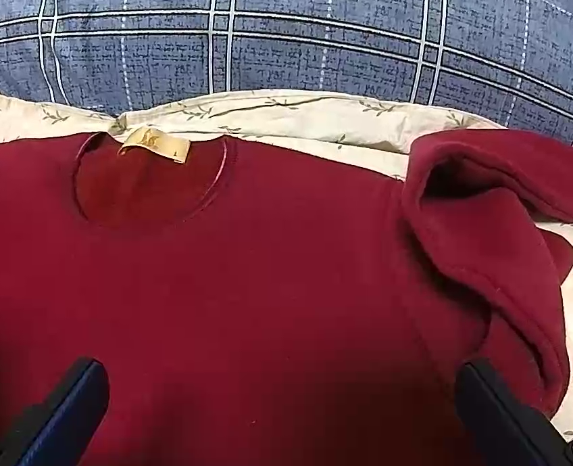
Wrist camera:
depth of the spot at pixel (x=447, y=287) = 18.5 cm
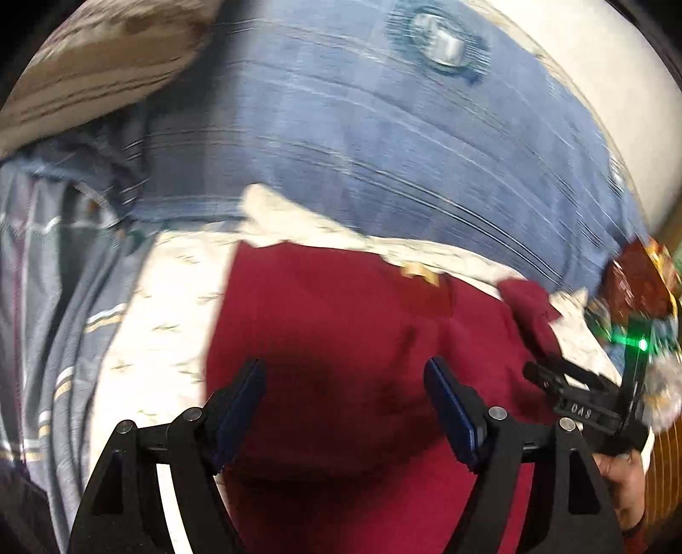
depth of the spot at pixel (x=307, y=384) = 16.9 cm
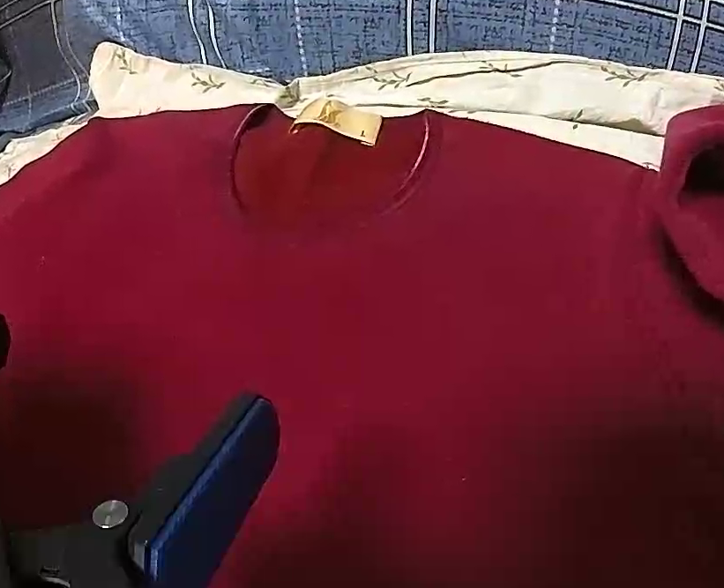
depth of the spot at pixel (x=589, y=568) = 12.0 cm
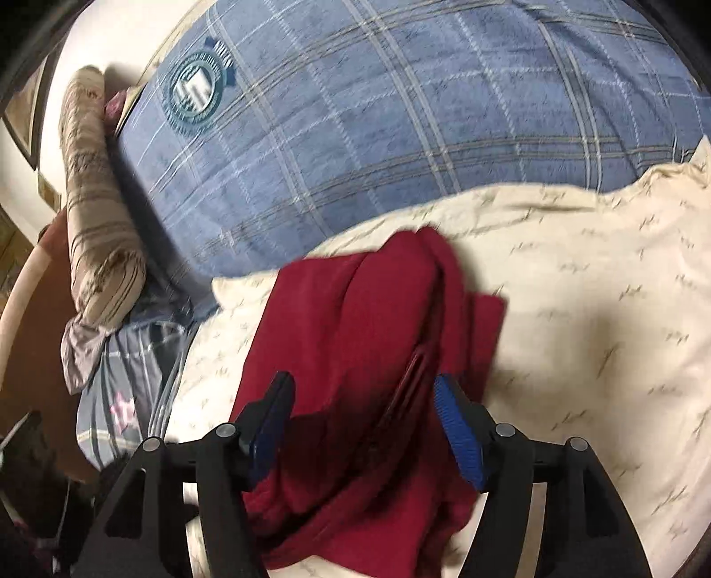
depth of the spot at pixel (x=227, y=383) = 29.8 cm
